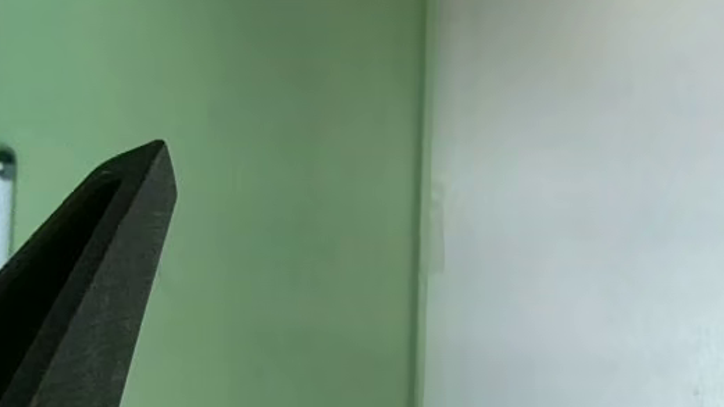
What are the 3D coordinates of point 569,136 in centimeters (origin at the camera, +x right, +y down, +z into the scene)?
(7.3, -2.3, 31.0)

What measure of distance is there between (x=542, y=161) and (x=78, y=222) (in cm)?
23.1

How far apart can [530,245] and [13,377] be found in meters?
0.25

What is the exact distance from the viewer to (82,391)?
91 mm

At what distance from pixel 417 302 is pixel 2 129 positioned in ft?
0.56

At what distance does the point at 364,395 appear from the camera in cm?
32.9

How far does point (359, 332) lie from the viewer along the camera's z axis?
328 millimetres

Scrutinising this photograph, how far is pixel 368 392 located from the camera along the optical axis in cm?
32.9

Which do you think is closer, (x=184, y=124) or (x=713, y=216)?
(x=713, y=216)

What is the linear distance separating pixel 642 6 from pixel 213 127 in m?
0.16

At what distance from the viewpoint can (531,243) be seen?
1.031 ft

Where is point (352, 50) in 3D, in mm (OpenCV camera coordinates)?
(-3, -54, 323)

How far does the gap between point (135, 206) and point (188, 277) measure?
0.24 metres

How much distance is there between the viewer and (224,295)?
0.34m

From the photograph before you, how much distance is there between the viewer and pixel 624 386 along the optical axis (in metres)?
0.31

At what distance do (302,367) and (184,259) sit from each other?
5.9 centimetres

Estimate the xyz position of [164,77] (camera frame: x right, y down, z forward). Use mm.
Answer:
(-71, -46, 339)

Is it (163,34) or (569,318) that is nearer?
(569,318)

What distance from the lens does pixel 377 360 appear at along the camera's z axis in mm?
327

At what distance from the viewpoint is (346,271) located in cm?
32.8
